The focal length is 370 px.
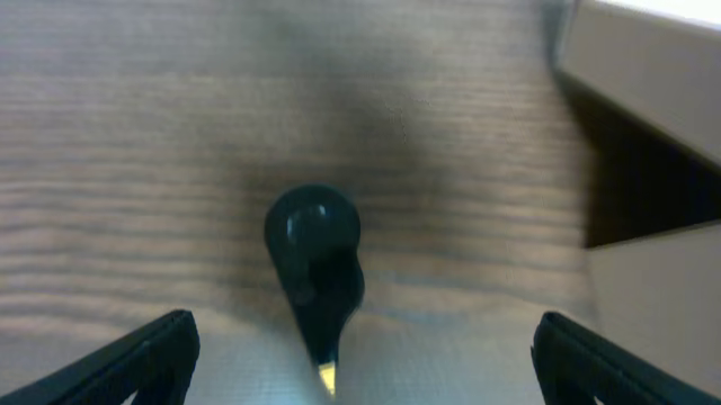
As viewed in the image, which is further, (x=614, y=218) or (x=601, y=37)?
(x=614, y=218)

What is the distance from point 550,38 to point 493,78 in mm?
49

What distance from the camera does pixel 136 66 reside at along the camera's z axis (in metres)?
0.209

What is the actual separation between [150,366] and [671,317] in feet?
0.593

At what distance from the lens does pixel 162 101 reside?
0.672 feet

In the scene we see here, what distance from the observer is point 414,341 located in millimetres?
181

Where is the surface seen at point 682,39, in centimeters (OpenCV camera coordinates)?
(12.1, -6.2, 13.8)

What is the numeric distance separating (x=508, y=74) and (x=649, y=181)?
10.1 cm

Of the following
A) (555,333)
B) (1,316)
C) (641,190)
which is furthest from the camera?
(641,190)

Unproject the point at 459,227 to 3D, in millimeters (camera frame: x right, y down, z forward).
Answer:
(51, 13, 196)

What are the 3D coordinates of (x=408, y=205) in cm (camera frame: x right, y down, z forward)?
(2.4, 0.1, 19.8)

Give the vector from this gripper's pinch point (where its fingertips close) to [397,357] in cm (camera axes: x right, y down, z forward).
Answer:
(1.7, 4.2, 8.3)

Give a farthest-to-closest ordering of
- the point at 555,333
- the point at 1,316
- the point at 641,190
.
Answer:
the point at 641,190, the point at 1,316, the point at 555,333

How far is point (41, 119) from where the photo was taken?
0.199m

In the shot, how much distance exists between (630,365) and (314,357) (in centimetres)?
13.0

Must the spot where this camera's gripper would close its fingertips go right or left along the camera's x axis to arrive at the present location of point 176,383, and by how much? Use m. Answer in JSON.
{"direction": "left", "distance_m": 0.044}

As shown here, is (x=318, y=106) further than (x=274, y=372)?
Yes

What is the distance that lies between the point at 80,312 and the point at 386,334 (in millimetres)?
150

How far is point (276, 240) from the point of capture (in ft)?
0.563

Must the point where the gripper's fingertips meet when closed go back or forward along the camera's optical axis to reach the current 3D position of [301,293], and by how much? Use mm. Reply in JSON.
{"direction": "forward", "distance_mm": 72}

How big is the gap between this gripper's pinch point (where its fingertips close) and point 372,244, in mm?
97

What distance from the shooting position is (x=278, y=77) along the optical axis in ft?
0.697

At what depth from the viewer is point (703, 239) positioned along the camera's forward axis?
0.130 meters

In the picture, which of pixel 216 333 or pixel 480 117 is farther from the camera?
pixel 480 117

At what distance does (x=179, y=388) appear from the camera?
0.088 metres

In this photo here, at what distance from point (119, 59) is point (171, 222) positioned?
0.343 feet

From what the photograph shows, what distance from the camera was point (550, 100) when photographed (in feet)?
0.714
